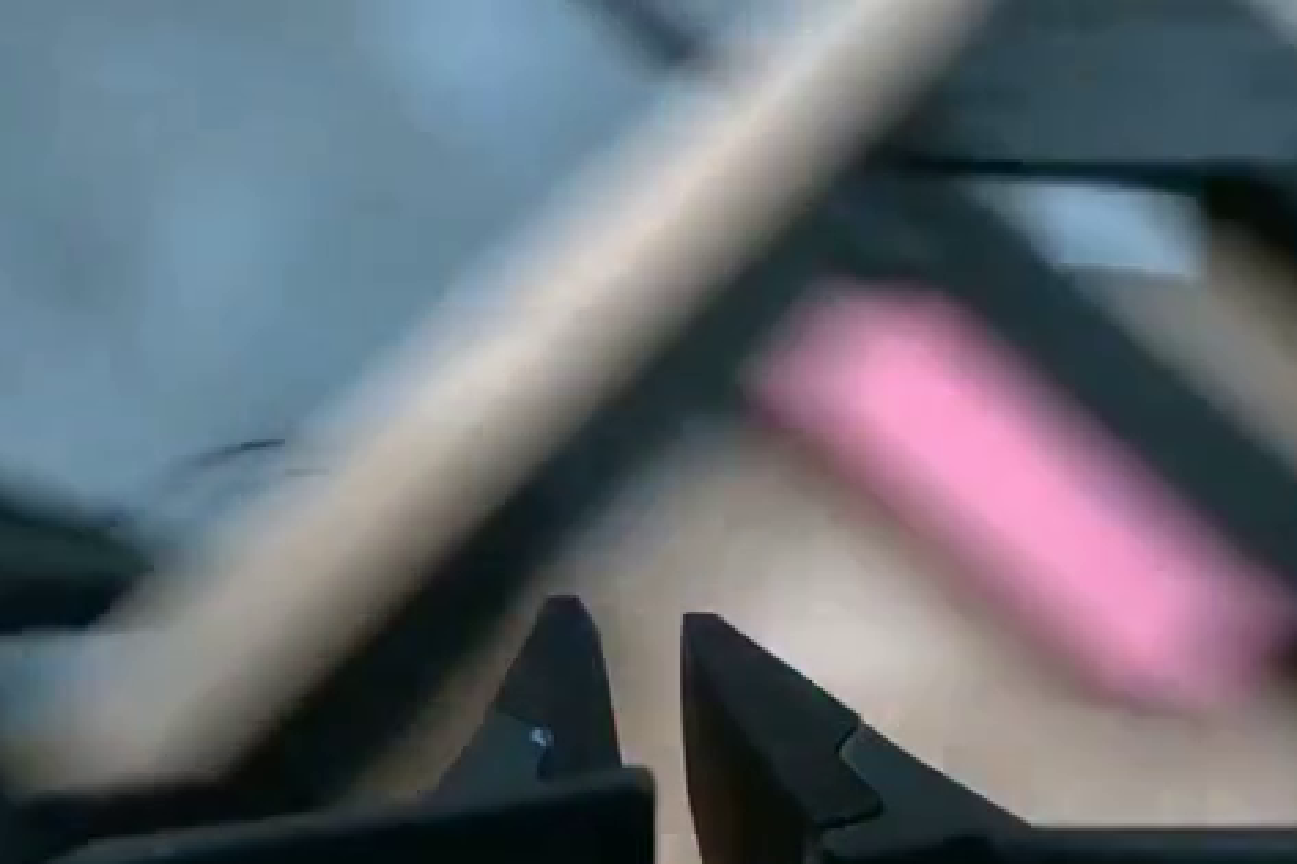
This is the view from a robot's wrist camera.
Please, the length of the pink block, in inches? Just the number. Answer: 3.8
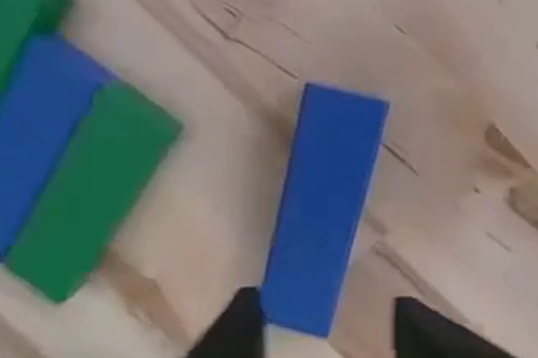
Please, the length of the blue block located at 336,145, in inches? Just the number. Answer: 2.9
